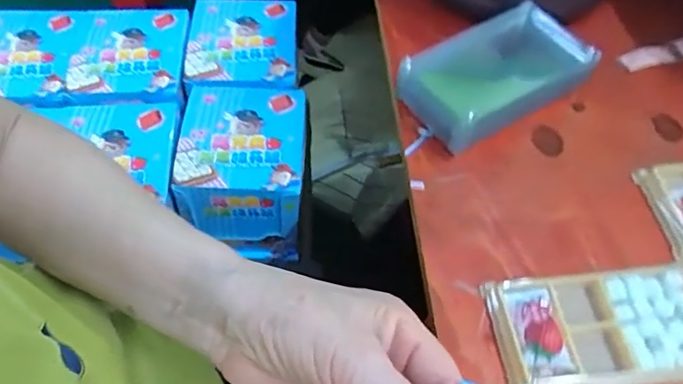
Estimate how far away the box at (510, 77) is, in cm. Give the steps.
Endpoints: (413, 115), (570, 32)
Real size ≈ 14.7 cm
Size in the image = √((570 − 413)² + (115 − 32)²) = 178 px
Focal length ≈ 510 px
Distance from the camera = focal length × real size / size in the image = 510 × 14.7 / 178 = 42.1 cm
